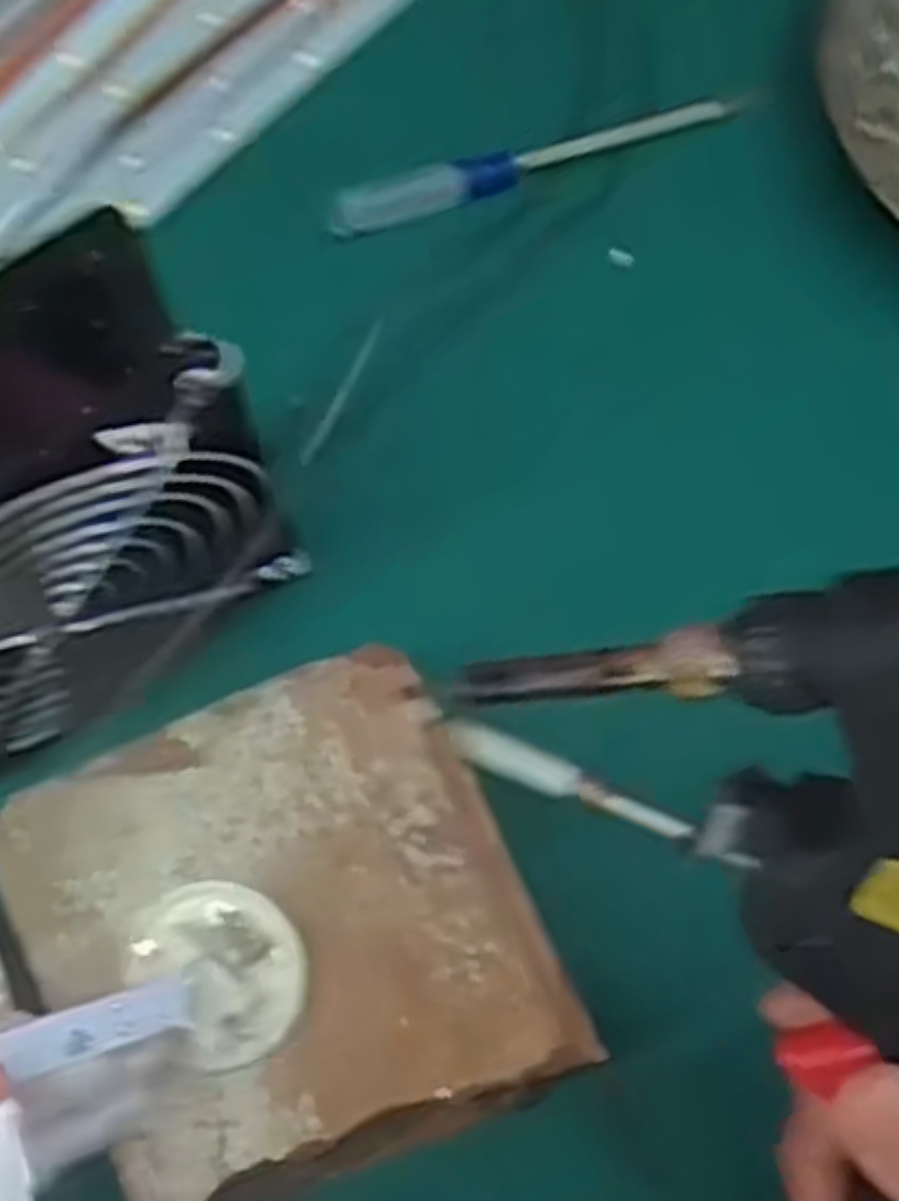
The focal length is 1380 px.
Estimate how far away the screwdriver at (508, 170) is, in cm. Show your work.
Opposite edges: (328, 220), (738, 101)
Actual size across the line of sight ≈ 12.1 cm
Size in pixels = √((738 - 328)² + (220 - 101)²) = 427 px
Depth = focal length · actual size / size in pixels = 1380 · 12.1 / 427 = 39.1 cm
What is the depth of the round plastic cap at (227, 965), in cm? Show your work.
Opposite edges: (216, 881), (216, 1072)
Actual size across the line of sight ≈ 4.0 cm
Size in pixels = 1072 - 881 = 191 px
Depth = focal length · actual size / size in pixels = 1380 · 4.0 / 191 = 28.9 cm
